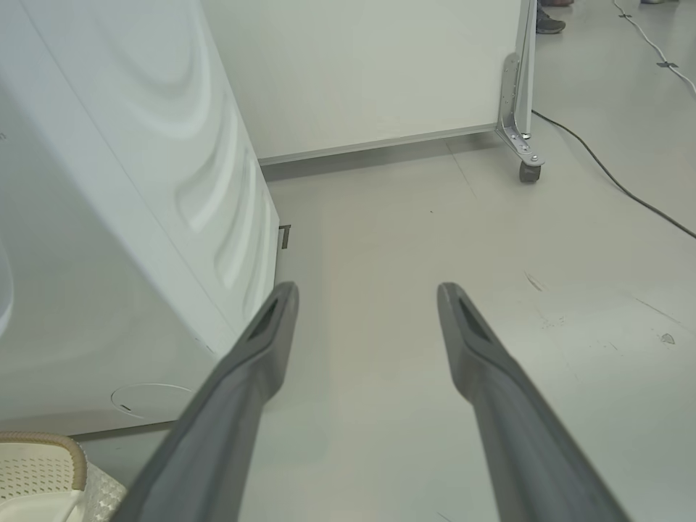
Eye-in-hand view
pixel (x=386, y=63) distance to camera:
79.3 centimeters
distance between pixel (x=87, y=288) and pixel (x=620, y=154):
109.4 centimeters
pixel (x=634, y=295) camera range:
56.7 centimeters
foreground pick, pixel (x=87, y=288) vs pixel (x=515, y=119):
pixel (x=87, y=288)
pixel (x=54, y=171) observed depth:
24.1 centimeters
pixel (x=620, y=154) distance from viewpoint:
87.1 centimeters
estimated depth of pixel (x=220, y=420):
6.5 centimeters
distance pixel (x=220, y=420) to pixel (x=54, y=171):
26.1 centimeters
